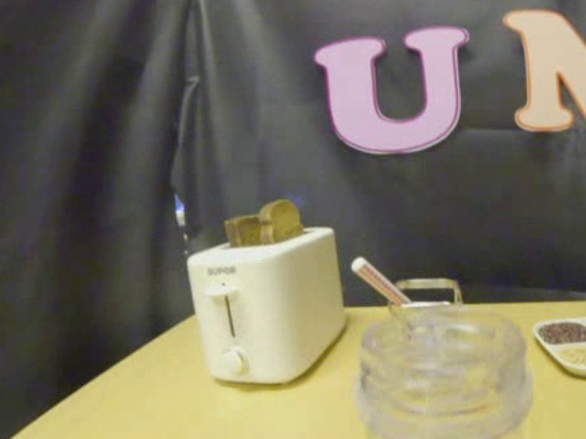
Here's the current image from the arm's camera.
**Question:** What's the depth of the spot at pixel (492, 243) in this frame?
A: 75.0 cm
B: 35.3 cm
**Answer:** A: 75.0 cm

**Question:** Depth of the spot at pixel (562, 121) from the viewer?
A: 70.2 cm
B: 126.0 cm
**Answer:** A: 70.2 cm

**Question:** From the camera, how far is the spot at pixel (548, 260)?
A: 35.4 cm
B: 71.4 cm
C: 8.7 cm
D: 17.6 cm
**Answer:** B: 71.4 cm

